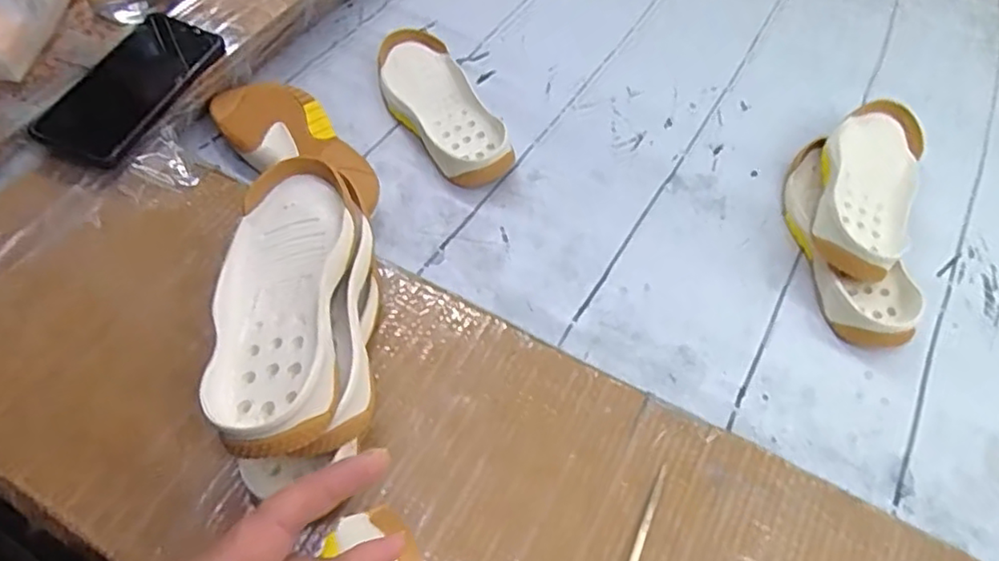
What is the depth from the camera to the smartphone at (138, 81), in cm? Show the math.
Opposite edges: (64, 156), (195, 25)
Physical span parallel to the image plane ≈ 16.1 cm
Apparent span = √((195 - 64)² + (156 - 25)²) = 185 px
Focal length ≈ 640 px
Distance from the camera = focal length · physical span / apparent span = 640 · 16.1 / 185 = 55.7 cm
